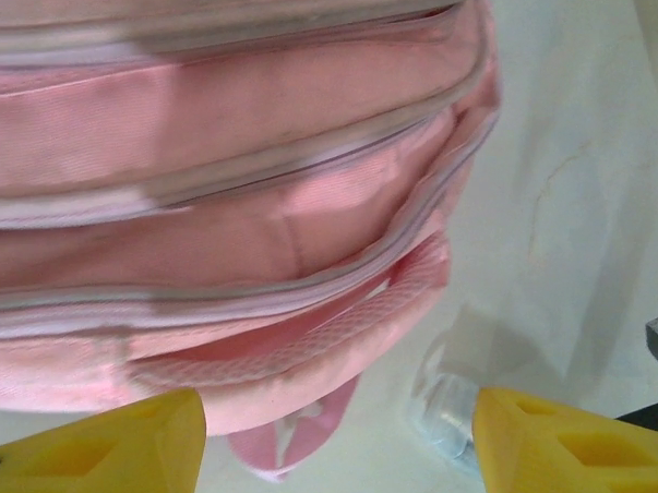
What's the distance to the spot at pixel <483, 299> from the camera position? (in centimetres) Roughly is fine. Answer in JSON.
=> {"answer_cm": 28}
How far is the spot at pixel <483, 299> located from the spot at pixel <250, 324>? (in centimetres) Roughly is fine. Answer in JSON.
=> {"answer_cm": 19}
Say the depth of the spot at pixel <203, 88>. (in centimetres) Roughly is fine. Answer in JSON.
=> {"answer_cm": 12}
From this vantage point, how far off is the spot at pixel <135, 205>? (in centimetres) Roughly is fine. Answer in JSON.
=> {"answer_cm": 11}
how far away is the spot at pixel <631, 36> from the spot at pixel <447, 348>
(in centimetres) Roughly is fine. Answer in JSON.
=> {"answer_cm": 51}
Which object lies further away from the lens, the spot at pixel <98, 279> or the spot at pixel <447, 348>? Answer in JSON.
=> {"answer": "spot at pixel <447, 348>"}
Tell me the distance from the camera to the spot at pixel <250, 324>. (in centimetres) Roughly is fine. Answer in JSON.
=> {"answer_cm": 13}
